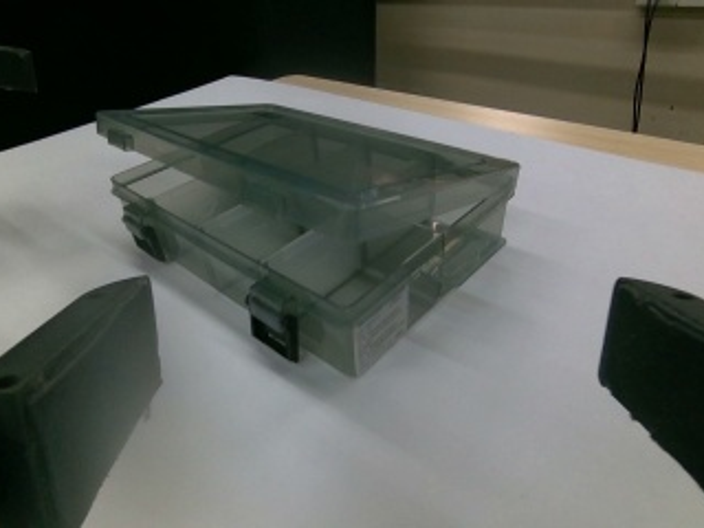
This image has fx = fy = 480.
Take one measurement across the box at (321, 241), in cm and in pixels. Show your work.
Actual size: about 20.5 cm
Edges: (113, 192), (469, 277)
Size in pixels = sqrt((469 - 113)^2 + (277 - 192)^2) = 366 px
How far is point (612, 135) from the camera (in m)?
0.421
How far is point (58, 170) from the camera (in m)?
0.413
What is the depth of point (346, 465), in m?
0.167
